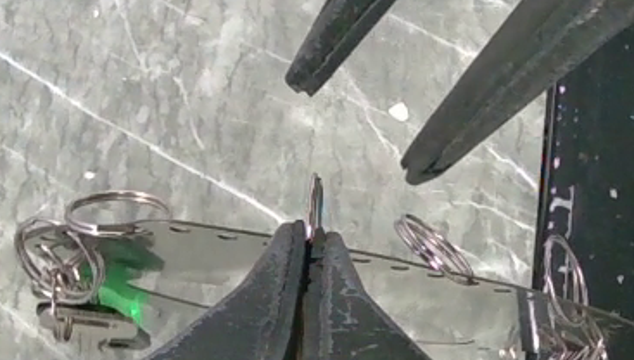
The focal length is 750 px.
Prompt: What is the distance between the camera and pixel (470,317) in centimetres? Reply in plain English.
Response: Looks like 33.7 cm.

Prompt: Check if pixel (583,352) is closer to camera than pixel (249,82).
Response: yes

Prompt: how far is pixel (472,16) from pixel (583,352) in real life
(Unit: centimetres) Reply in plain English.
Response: It comes to 18.1 cm.

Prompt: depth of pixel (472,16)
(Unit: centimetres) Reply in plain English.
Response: About 39.5 cm from the camera.

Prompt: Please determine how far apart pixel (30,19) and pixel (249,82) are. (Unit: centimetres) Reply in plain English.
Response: 13.7 cm

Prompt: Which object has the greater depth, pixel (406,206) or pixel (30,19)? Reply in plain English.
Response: Pixel (30,19) lies farther out.

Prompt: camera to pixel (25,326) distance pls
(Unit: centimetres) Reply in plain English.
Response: Maybe 36.0 cm.

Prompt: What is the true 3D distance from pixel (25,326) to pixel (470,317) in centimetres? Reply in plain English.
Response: roughly 20.9 cm

